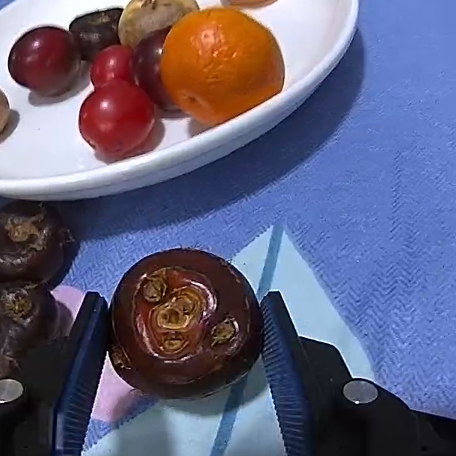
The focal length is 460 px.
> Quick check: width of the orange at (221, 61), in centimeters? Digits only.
4.5
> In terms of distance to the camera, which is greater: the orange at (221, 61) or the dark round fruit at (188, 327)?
orange
